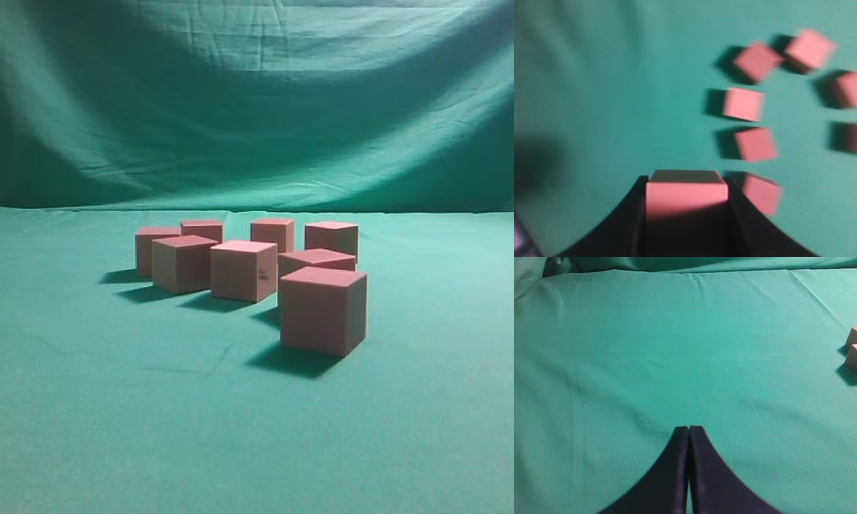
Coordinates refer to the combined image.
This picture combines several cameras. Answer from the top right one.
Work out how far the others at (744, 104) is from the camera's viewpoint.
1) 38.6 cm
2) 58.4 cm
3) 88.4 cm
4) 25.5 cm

4

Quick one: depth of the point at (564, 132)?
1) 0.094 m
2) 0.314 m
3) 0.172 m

2

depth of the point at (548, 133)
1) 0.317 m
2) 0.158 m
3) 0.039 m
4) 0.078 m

1

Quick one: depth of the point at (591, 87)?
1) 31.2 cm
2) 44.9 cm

1

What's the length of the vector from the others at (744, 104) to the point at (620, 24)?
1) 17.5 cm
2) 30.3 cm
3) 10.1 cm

1

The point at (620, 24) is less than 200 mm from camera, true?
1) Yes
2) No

2

